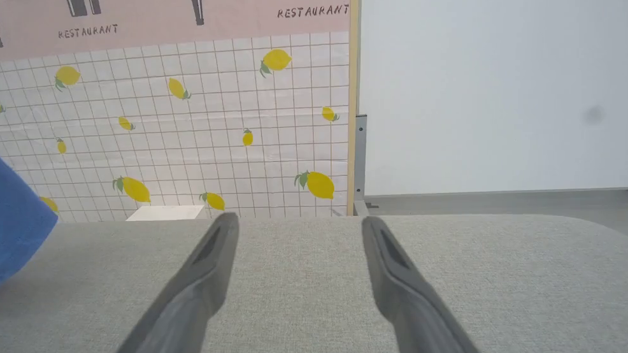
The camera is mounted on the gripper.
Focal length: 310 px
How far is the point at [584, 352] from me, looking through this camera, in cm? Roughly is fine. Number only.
23
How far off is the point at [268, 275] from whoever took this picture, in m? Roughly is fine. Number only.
0.31
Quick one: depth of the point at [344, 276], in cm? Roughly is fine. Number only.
31
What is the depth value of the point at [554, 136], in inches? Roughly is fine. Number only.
38
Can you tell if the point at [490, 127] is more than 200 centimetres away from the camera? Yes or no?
no
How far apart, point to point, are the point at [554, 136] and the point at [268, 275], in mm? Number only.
1030
